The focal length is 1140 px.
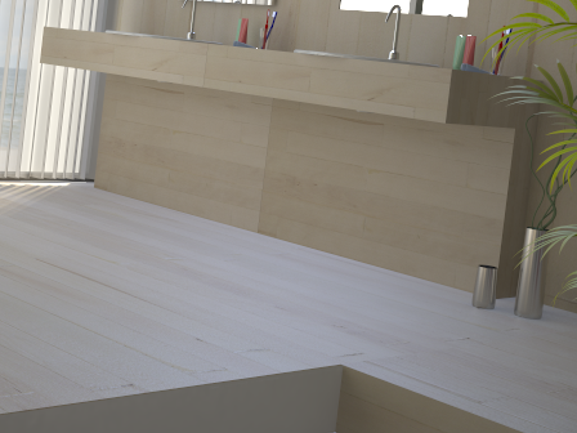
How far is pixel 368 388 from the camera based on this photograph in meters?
2.86

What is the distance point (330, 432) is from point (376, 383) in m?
0.19

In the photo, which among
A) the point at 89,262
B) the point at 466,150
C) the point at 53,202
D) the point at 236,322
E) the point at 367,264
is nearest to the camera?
the point at 236,322

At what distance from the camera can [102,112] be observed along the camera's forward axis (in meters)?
5.67

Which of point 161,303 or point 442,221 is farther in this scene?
point 442,221

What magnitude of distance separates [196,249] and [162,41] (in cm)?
95

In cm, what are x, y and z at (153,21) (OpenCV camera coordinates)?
(-67, -97, 559)

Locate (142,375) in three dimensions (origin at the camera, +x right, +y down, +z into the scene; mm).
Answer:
(-329, 354, 2598)

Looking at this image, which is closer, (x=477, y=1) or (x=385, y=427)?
(x=385, y=427)

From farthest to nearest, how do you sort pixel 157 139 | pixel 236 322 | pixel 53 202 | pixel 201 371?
1. pixel 157 139
2. pixel 53 202
3. pixel 236 322
4. pixel 201 371

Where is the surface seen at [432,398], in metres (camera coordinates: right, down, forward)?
(0.33, 0.42, 2.72)

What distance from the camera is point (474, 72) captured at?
376 cm

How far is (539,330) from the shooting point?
143 inches

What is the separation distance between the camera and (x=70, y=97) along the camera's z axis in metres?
5.60

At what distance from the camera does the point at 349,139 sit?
451cm

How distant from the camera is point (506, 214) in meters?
4.02

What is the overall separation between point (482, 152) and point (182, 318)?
1.42m

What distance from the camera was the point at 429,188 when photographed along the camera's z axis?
4.24 metres

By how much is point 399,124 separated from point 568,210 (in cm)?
72

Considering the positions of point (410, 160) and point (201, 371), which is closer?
point (201, 371)

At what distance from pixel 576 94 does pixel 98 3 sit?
264 cm

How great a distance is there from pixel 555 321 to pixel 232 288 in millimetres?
1058

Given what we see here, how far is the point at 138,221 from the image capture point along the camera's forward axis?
15.8 feet
